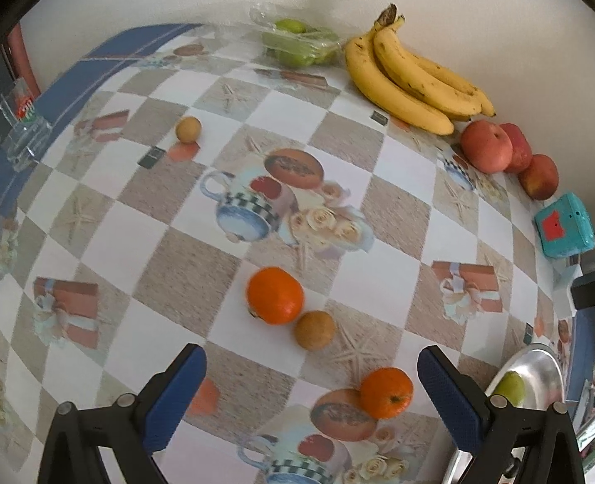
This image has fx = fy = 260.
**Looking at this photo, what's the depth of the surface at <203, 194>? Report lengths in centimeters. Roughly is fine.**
about 19 cm

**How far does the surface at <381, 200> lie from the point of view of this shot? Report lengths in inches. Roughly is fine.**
about 8 in

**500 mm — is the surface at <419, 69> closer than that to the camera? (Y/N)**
Y

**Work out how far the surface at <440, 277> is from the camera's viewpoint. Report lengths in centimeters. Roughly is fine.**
about 19 cm

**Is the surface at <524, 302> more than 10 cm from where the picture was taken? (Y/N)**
Y

